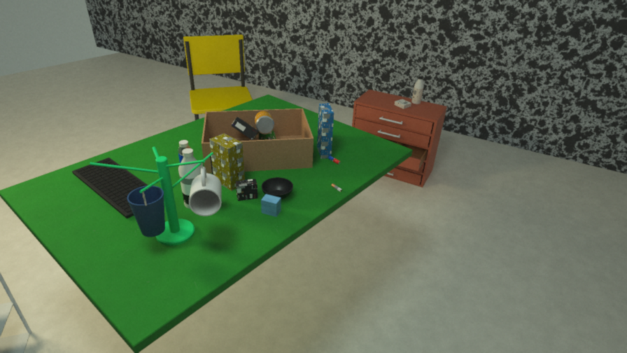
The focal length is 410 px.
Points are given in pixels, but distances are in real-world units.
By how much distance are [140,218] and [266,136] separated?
2.101 ft

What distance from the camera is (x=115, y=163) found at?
1.424 meters

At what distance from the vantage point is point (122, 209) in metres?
1.215

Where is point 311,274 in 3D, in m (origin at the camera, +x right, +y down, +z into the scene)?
(-0.009, 0.523, 2.161)

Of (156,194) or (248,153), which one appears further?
(248,153)

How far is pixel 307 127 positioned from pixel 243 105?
553mm

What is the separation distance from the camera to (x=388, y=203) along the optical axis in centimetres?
272.8

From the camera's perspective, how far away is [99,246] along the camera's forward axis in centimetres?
110.0

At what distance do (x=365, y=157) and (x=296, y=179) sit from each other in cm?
30.8

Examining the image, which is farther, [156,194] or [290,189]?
[290,189]

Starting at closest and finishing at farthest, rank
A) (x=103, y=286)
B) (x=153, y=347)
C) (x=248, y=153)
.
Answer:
(x=103, y=286), (x=248, y=153), (x=153, y=347)

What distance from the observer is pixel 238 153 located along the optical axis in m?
1.297

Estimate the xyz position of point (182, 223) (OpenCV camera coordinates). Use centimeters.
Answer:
(-37.6, 13.4, 117.2)

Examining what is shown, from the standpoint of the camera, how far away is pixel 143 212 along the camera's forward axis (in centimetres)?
97.4

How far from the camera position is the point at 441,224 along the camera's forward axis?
2560mm

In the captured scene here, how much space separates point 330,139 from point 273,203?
406 millimetres

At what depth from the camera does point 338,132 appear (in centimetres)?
173.4
